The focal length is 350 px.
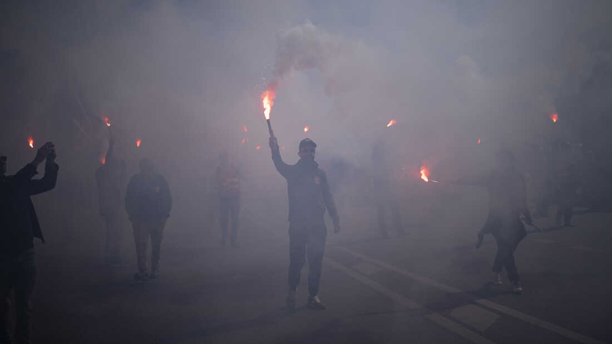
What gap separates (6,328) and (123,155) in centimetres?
1633

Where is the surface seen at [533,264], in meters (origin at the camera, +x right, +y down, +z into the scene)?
(3.42, 1.38, 5.27)

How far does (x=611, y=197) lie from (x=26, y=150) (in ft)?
67.5

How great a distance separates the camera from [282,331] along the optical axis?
3.38 metres

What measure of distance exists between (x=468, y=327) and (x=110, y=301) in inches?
161

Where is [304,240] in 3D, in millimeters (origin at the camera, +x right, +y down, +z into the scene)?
(-22, 783, 3990)

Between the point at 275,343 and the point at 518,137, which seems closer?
the point at 275,343

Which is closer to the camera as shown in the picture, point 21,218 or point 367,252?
point 21,218

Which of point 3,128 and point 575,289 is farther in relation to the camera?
point 3,128

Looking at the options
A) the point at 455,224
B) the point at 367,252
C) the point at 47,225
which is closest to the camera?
the point at 367,252

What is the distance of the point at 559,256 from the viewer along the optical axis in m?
5.57

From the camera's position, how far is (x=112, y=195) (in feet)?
20.1

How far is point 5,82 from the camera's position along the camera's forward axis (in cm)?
1515

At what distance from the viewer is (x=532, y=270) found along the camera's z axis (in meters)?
4.96

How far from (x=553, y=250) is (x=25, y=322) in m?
7.21

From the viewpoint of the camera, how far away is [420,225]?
9.05 m

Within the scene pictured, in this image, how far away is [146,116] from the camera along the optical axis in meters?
20.3

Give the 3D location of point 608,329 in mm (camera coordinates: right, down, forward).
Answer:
(2740, 1429, 3174)

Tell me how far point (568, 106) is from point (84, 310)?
1560cm

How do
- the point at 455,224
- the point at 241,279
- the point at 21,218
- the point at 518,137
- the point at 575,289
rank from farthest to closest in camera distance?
1. the point at 518,137
2. the point at 455,224
3. the point at 241,279
4. the point at 575,289
5. the point at 21,218

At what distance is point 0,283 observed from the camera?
2.75 m

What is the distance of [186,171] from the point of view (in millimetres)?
21531

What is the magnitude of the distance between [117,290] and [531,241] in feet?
23.5
